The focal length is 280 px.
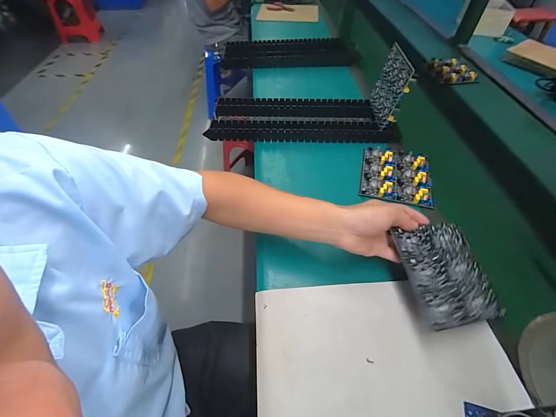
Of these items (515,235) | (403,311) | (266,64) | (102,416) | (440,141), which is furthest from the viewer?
(266,64)

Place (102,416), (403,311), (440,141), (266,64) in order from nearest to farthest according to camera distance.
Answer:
(102,416) < (403,311) < (440,141) < (266,64)

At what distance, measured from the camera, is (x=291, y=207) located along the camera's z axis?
1.305 feet

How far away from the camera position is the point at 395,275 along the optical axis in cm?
42.4

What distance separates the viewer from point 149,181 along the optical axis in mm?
326

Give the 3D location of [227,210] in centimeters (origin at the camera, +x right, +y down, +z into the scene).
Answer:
(-7.4, 0.3, 41.1)

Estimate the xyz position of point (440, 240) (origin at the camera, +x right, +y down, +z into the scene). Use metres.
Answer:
(0.240, 0.048, 0.412)

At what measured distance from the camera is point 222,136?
2.083 feet

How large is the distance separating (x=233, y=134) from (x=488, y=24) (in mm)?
1070

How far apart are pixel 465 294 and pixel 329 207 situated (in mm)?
214

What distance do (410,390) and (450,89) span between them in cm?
81.9

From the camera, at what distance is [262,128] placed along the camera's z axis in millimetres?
623

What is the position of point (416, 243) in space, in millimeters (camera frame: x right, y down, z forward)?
(196, 50, 395)

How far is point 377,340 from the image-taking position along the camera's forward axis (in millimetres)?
369

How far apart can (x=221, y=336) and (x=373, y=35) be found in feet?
4.022

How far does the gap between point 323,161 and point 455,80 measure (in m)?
0.536

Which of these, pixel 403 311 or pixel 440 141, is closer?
pixel 403 311

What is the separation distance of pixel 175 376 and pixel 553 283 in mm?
643

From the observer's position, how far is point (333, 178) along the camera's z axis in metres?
0.626

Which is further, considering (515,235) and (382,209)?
(515,235)

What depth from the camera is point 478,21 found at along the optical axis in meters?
1.024

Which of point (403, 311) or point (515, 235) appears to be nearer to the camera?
point (403, 311)

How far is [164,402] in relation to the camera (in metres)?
0.365
